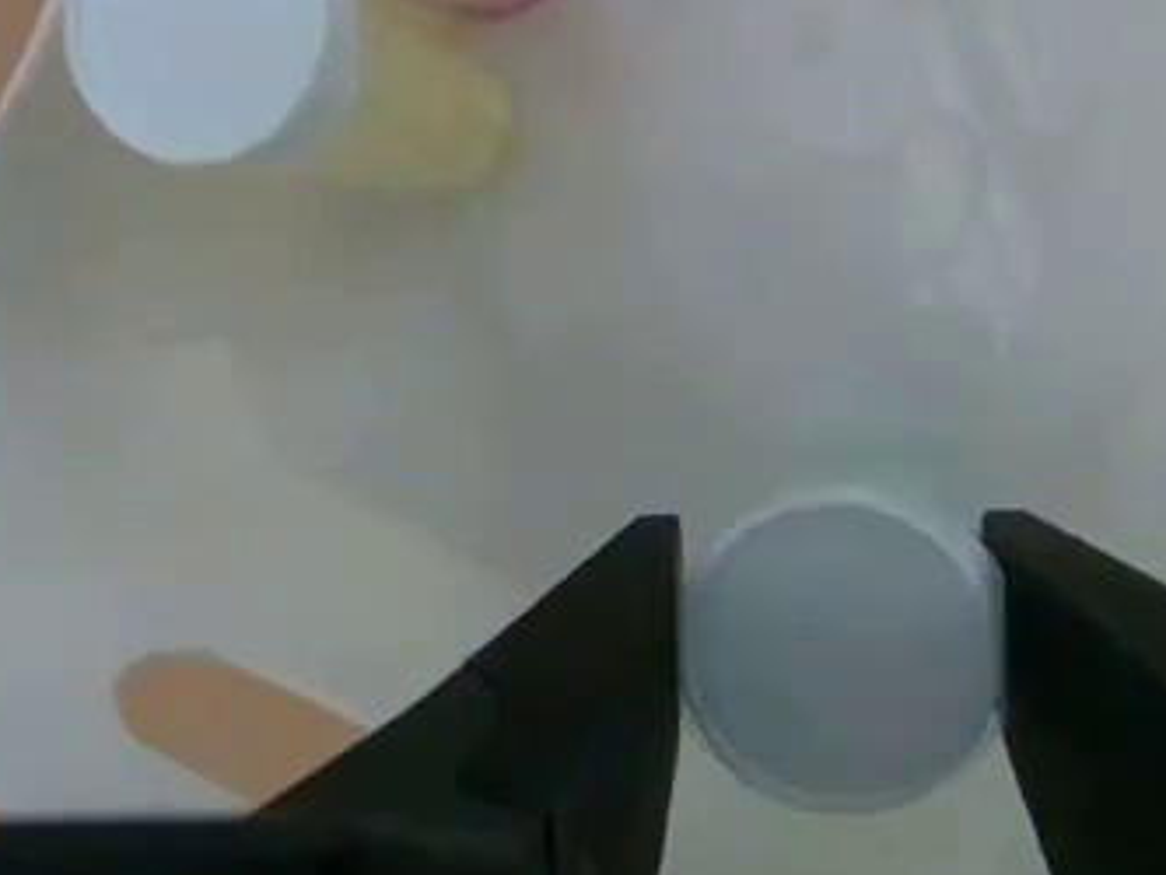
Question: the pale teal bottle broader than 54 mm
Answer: no

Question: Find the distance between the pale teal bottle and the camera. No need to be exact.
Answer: around 92 mm

